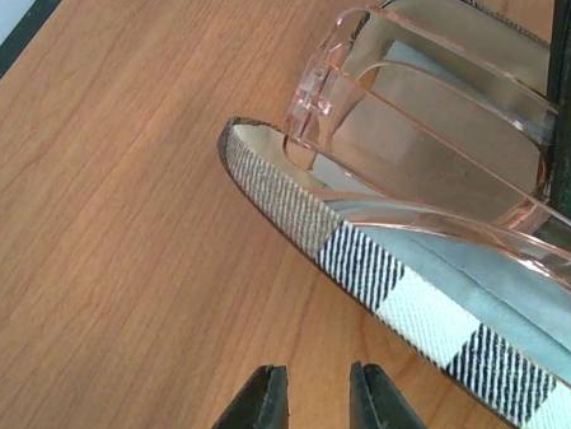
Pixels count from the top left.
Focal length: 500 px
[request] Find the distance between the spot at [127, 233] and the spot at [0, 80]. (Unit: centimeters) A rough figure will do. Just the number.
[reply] 10
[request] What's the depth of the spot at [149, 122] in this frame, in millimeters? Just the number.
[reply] 199
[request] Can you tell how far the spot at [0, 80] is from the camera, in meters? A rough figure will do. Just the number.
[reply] 0.22
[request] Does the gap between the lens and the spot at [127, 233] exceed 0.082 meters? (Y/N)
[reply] Y
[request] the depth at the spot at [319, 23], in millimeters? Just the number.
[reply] 199
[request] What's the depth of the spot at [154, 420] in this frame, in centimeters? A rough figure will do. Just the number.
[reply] 16
